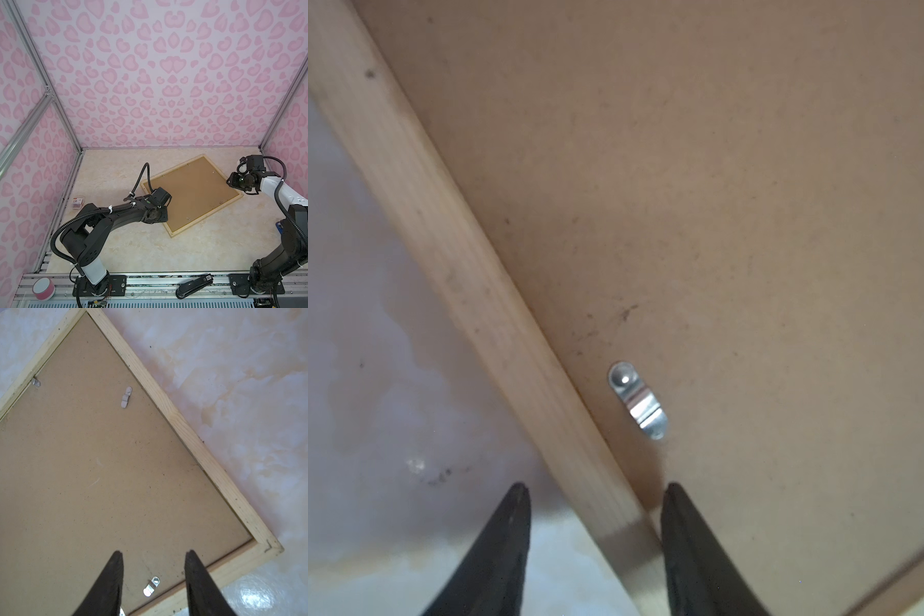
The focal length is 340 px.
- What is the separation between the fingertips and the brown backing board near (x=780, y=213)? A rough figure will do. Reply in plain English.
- About 10 cm straight-line.
